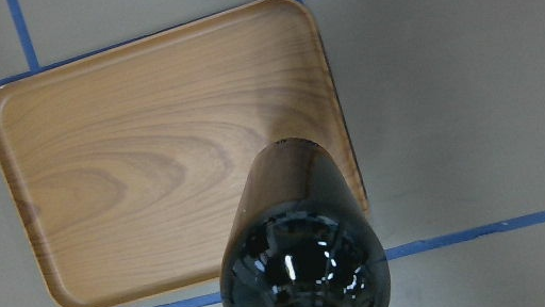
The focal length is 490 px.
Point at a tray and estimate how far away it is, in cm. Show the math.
Pixel: (128, 145)
Edge pixels: (18, 212), (338, 104)
Apparent span = sqrt((338 - 18)^2 + (212 - 104)^2) = 338 px
Real span: about 31.0 cm
Depth = focal length * real span / apparent span = 490 * 31.0 / 338 = 44.9 cm
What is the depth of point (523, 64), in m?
0.411
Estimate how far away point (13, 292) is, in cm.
47.8
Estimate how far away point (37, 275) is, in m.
0.473
